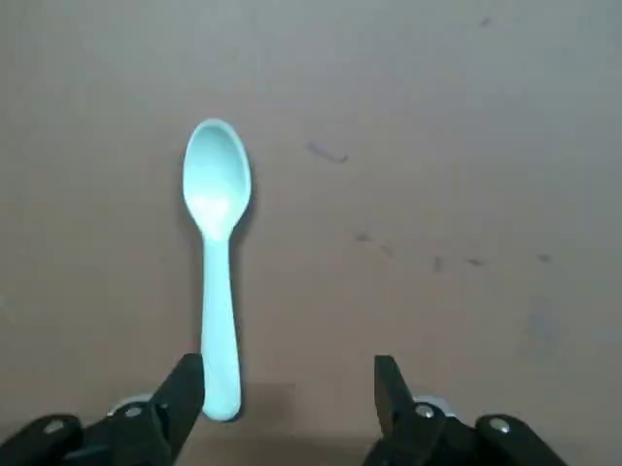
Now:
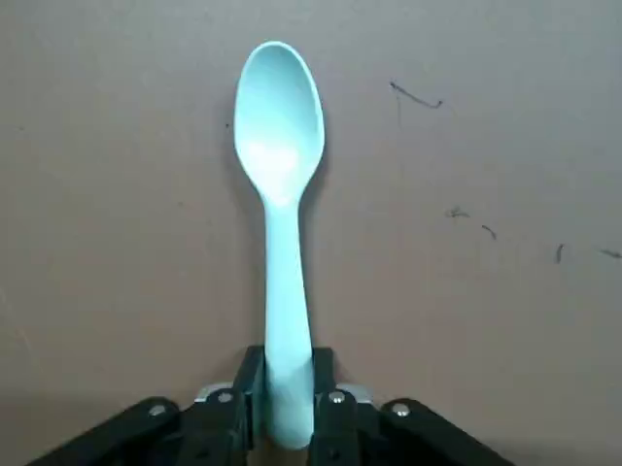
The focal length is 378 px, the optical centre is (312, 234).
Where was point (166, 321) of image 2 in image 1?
[145, 331]
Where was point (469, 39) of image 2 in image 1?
[363, 110]
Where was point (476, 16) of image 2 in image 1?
[366, 94]
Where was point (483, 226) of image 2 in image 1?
[381, 246]
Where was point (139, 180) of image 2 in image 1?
[117, 222]
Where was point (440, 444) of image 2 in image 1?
on the gripper
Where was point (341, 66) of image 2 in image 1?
[269, 132]
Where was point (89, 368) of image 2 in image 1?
[83, 372]
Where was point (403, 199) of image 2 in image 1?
[322, 229]
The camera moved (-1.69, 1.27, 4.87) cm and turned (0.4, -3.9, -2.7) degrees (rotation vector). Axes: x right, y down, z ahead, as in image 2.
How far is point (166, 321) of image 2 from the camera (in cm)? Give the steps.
In image 1: (145, 331)
Lens distortion: small
Corrected for the turn = (145, 331) rotated by (-0.4, 3.9, 2.7) degrees = (170, 324)
Disparity in x = 170 - 166 = 4 px, too small to triangulate
Depth by eye ~ 15.9 cm
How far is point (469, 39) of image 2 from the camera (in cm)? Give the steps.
In image 1: (363, 110)
Lens distortion: small
Corrected for the turn = (363, 110) rotated by (-0.4, 3.9, 2.7) degrees = (395, 115)
Disparity in y = 115 - 39 = 76 px
Pixels from centre = 115 - 234 = -119 px
Depth = (focal length * move down - pixels from centre * move ahead) / disparity = (378 * 1.27 - (-119) * 4.87) / 76 = (480.06 - (-579.53)) / 76 = 1059.59 / 76 = 13.9 cm
